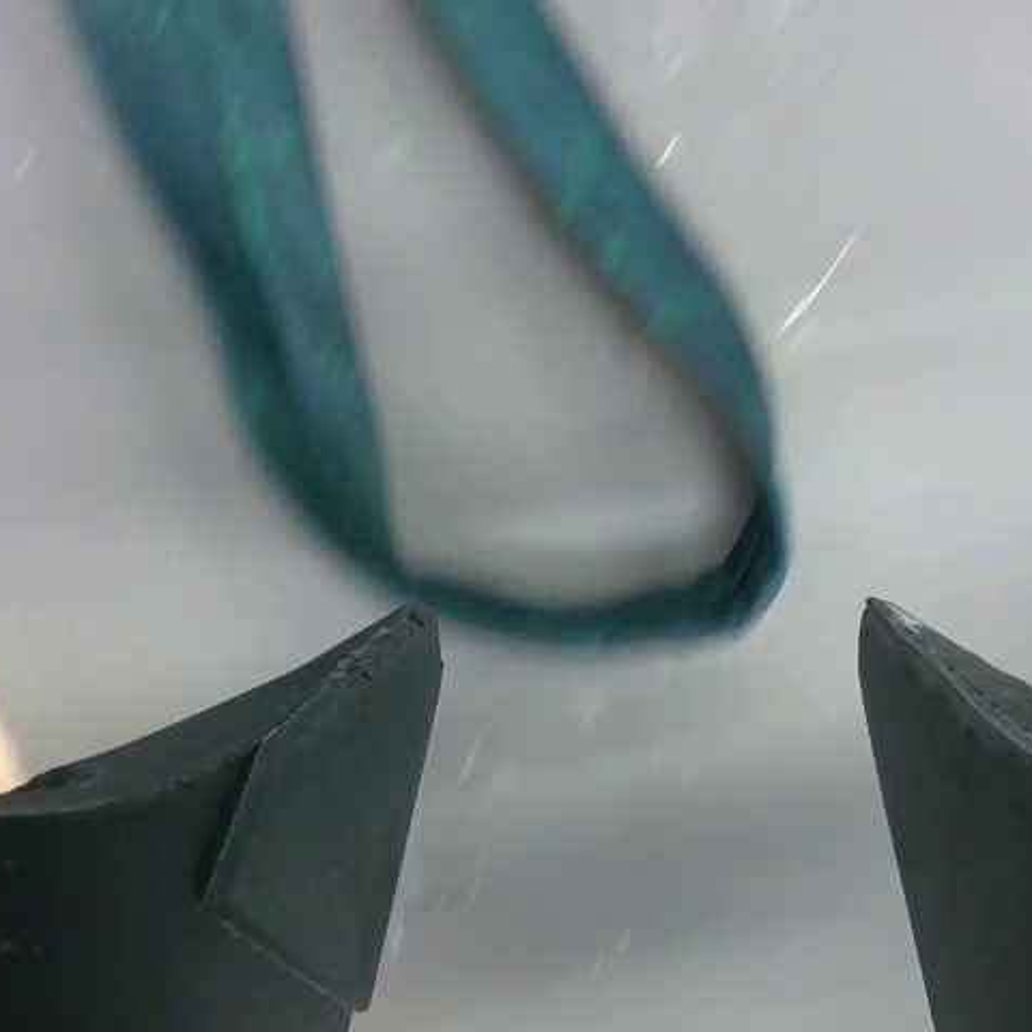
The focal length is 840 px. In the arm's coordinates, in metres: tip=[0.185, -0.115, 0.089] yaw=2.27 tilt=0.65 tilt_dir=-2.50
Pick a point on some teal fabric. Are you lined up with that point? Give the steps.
Teal fabric: at (196, 80)
Where the gripper would land if it went straight down: (637, 523)
Error right in the picture ~ -0.099 m
Error up in the picture ~ 0.108 m
Picture right, in the arm's axes = (cos(yaw), sin(yaw)) = (cos(2.27), sin(2.27)) = (-0.644, 0.765)
Picture up, in the arm's axes = (-sin(yaw), cos(yaw)) = (-0.765, -0.644)
Move = error right * picture right + error up * picture up = -0.099 * (-0.644, 0.765) + 0.108 * (-0.765, -0.644) = (-0.019, -0.145) m
Goal = tip + move = (0.185, -0.115) + (-0.019, -0.145) = (0.166, -0.260) m
Distance to move = sqrt((-0.019)**2 + (-0.145)**2) = 0.146 m
Lined up (within 0.02 m)? 0.146 >= 0.02, so no
